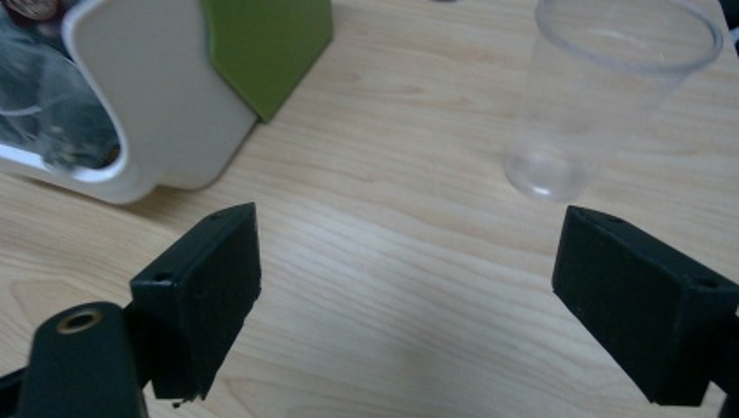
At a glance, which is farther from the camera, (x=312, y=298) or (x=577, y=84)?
(x=312, y=298)

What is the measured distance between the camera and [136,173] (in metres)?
0.166

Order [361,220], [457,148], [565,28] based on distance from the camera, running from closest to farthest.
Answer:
[565,28]
[361,220]
[457,148]

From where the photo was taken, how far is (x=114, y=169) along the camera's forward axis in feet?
0.523

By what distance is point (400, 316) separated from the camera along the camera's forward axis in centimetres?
17.9

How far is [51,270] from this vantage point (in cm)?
19.6

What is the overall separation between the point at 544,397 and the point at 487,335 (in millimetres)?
33

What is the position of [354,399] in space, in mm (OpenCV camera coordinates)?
(-6, 81, 159)

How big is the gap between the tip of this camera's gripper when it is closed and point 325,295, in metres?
0.088

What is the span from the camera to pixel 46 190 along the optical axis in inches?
8.96

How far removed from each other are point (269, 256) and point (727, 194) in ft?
0.868

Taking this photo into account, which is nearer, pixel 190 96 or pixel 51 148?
pixel 51 148

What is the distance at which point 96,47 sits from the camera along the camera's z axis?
13.4cm

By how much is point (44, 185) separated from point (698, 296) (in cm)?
30.5

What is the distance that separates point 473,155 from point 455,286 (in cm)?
9.2

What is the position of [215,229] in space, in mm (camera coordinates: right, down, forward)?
(-32, 4, 80)

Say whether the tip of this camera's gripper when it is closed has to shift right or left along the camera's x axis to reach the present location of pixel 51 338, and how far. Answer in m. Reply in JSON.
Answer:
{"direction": "left", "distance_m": 0.056}

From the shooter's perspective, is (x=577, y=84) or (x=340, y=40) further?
(x=340, y=40)

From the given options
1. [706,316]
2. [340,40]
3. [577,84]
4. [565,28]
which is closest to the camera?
[706,316]

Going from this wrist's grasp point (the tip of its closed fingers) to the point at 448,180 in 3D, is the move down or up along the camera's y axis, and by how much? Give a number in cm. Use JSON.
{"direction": "up", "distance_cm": 2.4}

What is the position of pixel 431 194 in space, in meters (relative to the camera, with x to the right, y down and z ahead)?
(0.037, -0.008, 0.222)

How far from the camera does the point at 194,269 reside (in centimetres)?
6.6

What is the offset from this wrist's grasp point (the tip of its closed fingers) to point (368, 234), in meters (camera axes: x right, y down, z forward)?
(-0.009, 0.007, 0.094)

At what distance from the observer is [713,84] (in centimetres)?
28.1

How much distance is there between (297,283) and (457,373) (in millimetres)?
86

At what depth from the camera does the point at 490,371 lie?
0.164m

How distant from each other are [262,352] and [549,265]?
147mm
